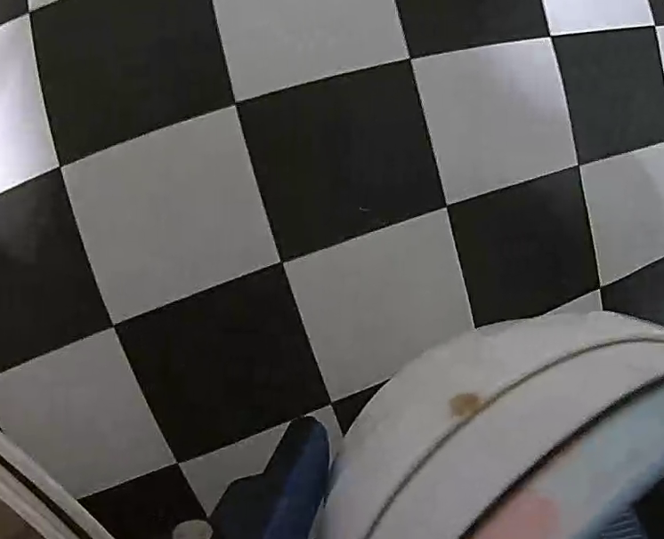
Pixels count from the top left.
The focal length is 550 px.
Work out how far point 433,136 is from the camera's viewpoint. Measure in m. It's about 0.128 m away.
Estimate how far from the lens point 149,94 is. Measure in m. I'd estimate 0.112 m.
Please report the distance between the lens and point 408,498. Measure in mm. About 76 mm from the camera.
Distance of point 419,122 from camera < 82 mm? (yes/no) No.
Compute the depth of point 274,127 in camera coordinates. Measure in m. 0.120 m, roughly.
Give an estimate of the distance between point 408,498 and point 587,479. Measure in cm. About 2.9 cm apart.
